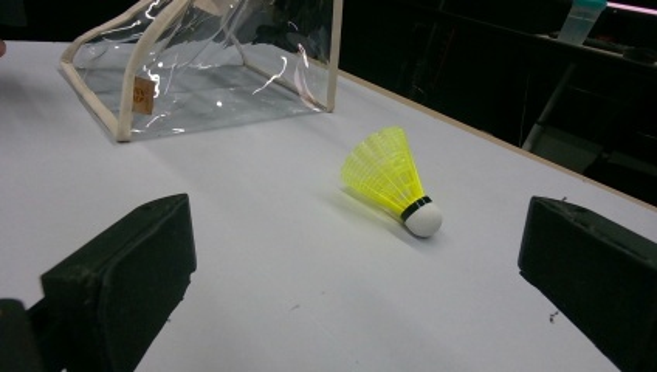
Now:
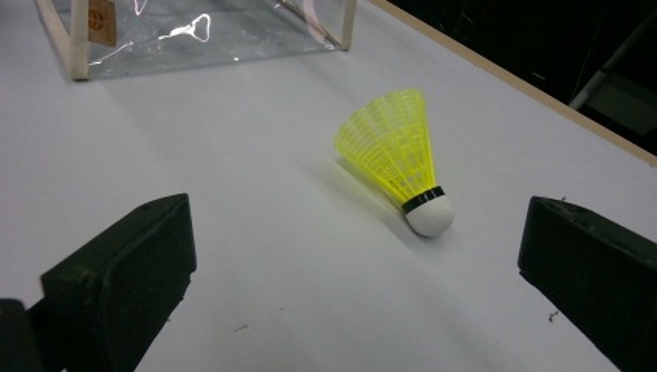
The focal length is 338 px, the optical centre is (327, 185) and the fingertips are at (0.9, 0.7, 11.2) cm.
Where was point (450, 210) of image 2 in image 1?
[438, 212]
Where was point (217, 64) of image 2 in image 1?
[230, 125]
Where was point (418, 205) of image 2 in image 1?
[413, 212]
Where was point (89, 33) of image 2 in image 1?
[132, 105]
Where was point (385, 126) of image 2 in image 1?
[380, 154]
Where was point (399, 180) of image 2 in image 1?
[396, 194]
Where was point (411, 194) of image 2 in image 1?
[407, 204]
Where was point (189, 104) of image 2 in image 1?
[215, 155]
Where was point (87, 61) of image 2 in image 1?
[130, 126]
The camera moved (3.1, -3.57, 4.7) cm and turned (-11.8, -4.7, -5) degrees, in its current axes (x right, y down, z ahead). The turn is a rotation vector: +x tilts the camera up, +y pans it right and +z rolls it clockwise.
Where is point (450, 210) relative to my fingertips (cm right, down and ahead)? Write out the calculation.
Same point in image 1: (438, 212)
Lens distortion: small
With the camera's turn undone = (438, 212) rotated by (11.8, 4.7, 5) degrees = (470, 153)
Parallax in y = 153 - 210 = -57 px
Pixels from centre = 153 - 185 = -32 px
Depth = (focal length * move down - pixels from centre * move ahead) / parallax = (338 * (-3.57) - (-32) * 4.7) / (-57) = (-1206.66 - (-150.4)) / (-57) = -1056.26 / (-57) = 18.5 cm
Right of the camera = (x - centre x) * depth / focal length = (450 - 327) * 18.5 / 338 = 6.7 cm
Down from the camera = (y - centre y) * depth / focal length = (210 - 185) * 18.5 / 338 = 1.4 cm
From the fingertips = (right, down, depth) - fingertips = (6.7, 1.4, 18.5) - (0.9, 0.7, 11.2) = (5.8, 0.7, 7.3) cm
Would closing now pinch that exact spot? no
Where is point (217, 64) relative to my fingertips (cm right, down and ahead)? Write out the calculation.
Same point in image 1: (230, 125)
Lens distortion: small
With the camera's turn undone = (230, 125) rotated by (11.8, 4.7, 5) degrees = (263, 44)
Parallax in x = 263 - 217 = 46 px
Pixels from centre = 263 - 327 = -64 px
Depth = (focal length * move right - pixels from centre * move ahead) / parallax = (338 * 3.1 - (-64) * 4.7) / 46 = (1047.8 - (-300.8)) / 46 = 1348.6 / 46 = 29.3 cm
Right of the camera = (x - centre x) * depth / focal length = (217 - 327) * 29.3 / 338 = -9.5 cm
Down from the camera = (y - centre y) * depth / focal length = (64 - 185) * 29.3 / 338 = -10.5 cm
From the fingertips = (right, down, depth) - fingertips = (-9.5, -10.5, 29.3) - (0.9, 0.7, 11.2) = (-10.4, -11.2, 18.1) cm
Would closing now pinch that exact spot? no
